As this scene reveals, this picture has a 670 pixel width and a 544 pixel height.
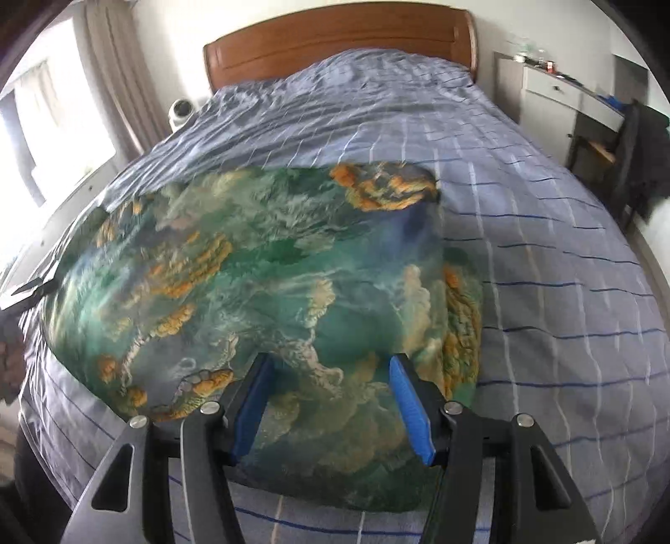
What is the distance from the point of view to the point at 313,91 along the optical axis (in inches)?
40.06

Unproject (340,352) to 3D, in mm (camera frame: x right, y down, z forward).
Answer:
(4, 29, 114)

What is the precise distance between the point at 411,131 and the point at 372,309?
1.631ft

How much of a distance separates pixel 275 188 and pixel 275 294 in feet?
0.40

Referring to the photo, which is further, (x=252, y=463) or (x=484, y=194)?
(x=484, y=194)

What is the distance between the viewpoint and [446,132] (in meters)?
0.44

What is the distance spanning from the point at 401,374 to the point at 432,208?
128mm

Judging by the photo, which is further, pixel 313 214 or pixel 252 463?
pixel 313 214

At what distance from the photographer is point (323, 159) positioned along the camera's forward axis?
1.273 ft

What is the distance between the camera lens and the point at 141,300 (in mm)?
152

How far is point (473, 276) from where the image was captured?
0.571 feet

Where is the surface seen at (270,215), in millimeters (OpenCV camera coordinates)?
(-48, -58, 193)

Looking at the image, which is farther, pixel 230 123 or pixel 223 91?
pixel 223 91

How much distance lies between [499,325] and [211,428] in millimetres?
209

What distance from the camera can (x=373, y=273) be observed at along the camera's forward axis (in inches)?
5.45

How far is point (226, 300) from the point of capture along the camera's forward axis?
0.14 m

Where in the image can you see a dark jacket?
(641, 150)

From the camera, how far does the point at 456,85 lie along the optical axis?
0.80 m

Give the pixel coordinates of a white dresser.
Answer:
[557, 93]
